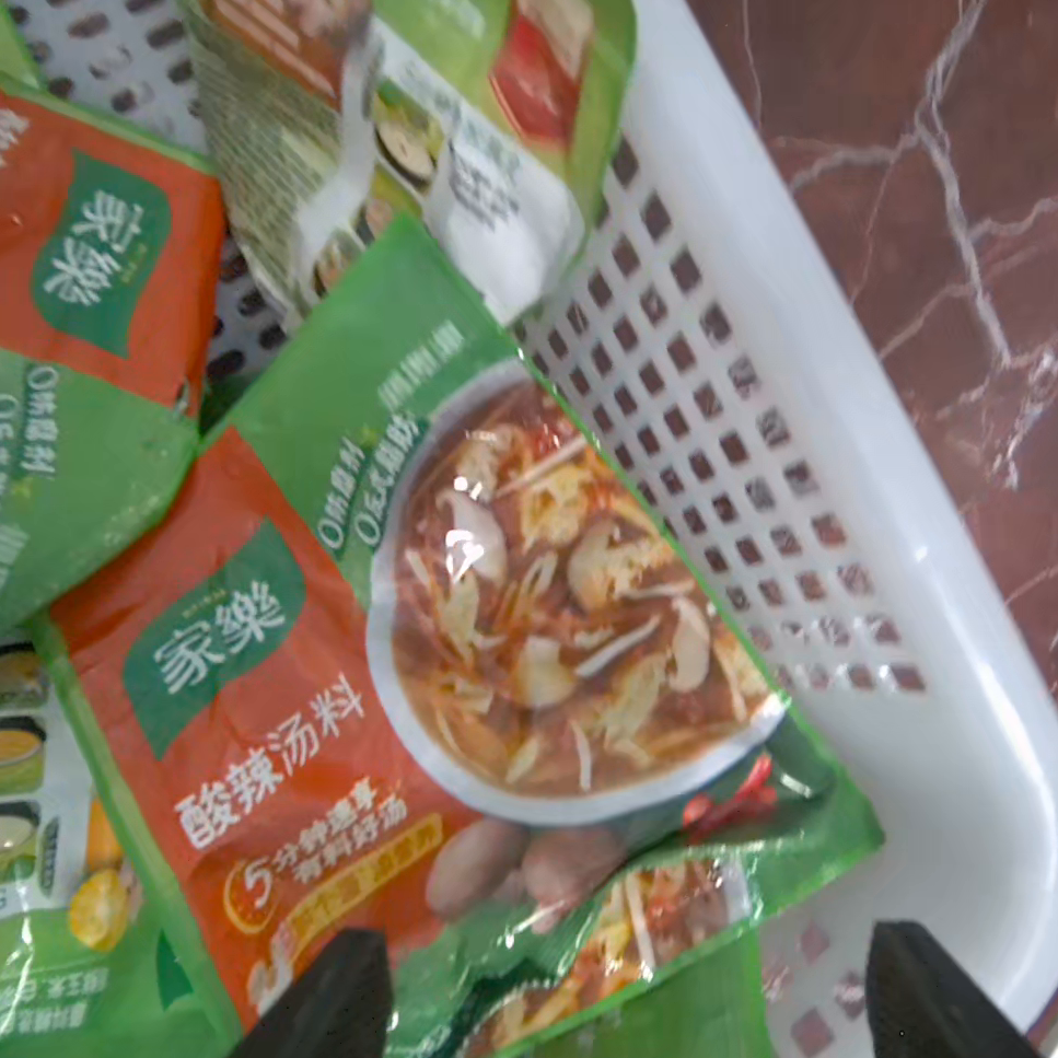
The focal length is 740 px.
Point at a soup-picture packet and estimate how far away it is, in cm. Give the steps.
Location: (427, 711)
Endpoints: (199, 457), (611, 1007)
Span in pixels = √((611 - 199)² + (1007 - 457)²) = 687 px
Real span ≈ 14.7 cm
Distance from the camera = focal length × real span / span in pixels = 740 × 14.7 / 687 = 15.8 cm
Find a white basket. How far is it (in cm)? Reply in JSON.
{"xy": [705, 346], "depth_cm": 14.1}
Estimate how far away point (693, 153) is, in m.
0.121
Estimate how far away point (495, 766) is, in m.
0.158
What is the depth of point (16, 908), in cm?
16.2
